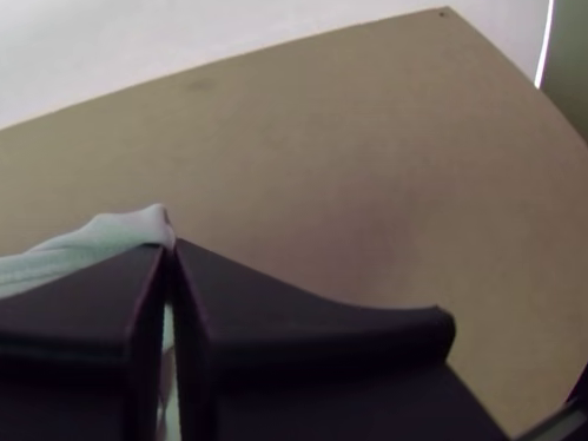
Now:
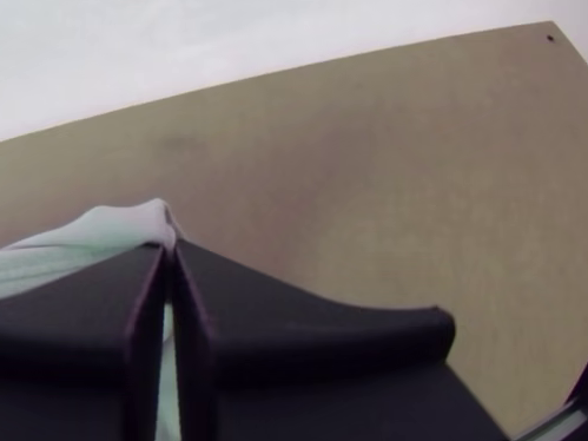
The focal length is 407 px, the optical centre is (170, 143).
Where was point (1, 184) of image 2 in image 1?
[95, 119]
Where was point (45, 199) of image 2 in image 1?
[125, 120]
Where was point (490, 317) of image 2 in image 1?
[381, 135]
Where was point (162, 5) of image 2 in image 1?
[195, 17]
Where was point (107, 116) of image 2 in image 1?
[163, 80]
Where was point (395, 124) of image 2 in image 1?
[324, 65]
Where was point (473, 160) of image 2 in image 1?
[370, 74]
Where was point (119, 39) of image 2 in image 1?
[171, 38]
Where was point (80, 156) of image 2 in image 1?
[147, 99]
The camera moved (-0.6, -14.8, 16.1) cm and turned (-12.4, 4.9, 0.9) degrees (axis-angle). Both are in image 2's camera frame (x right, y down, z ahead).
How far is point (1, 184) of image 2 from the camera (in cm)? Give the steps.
Same point in image 1: (95, 119)
Lens distortion: too large to triangulate
Depth ≈ 26.3 cm
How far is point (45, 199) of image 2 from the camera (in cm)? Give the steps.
Same point in image 1: (125, 120)
Lens distortion: small
Corrected for the turn = (125, 120) rotated by (12.4, -4.9, -0.9) degrees = (86, 29)
Parallax in y = 29 - 199 = -170 px
Pixels from centre = 29 - 143 = -114 px
Depth = (focal length * move down - pixels from centre * move ahead) / parallax = (407 * (-14.8) - (-114) * 16.1) / (-170) = (-6023.6 - (-1835.4)) / (-170) = -4188.2 / (-170) = 24.6 cm
